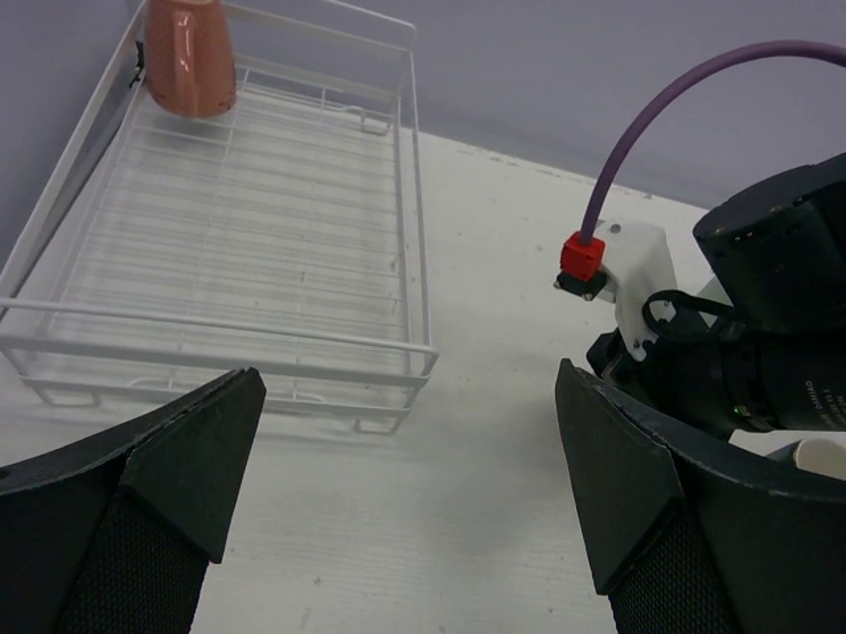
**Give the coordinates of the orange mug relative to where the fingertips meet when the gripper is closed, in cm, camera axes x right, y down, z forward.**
(-19.7, -24.6, 28.5)

